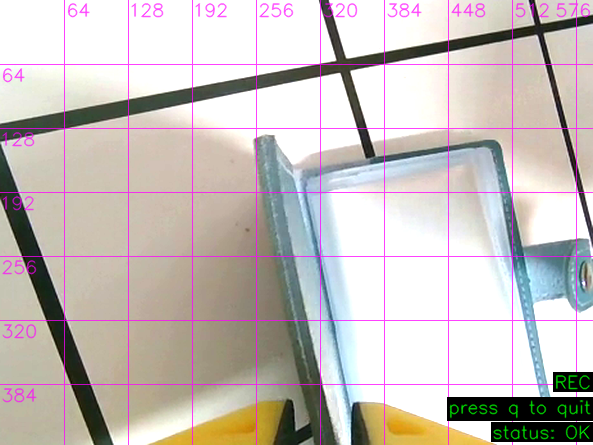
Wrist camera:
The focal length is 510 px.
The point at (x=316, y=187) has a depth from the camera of 146 millimetres.
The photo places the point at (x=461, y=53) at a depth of 184 millimetres.
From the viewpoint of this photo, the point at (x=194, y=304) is 133 millimetres away.
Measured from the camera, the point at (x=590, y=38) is 220 millimetres away.
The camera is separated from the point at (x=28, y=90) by 121 millimetres.
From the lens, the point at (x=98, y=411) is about 121 millimetres away.
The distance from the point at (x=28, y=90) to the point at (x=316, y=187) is 76 millimetres.
